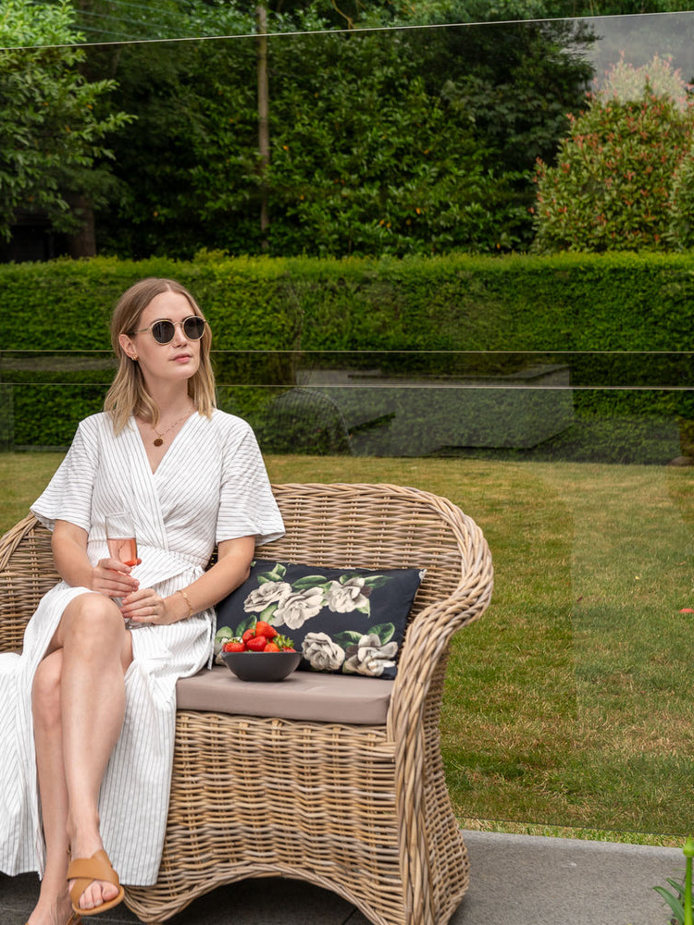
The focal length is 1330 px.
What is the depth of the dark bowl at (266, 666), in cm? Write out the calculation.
Edge pixels: (222, 658), (301, 657)
Actual size ≈ 16.2 cm
Size in the image = √((301 - 222)² + (658 - 657)²) = 79 px
Distance = focal length · actual size / size in the image = 1330 · 16.2 / 79 = 272.7 cm
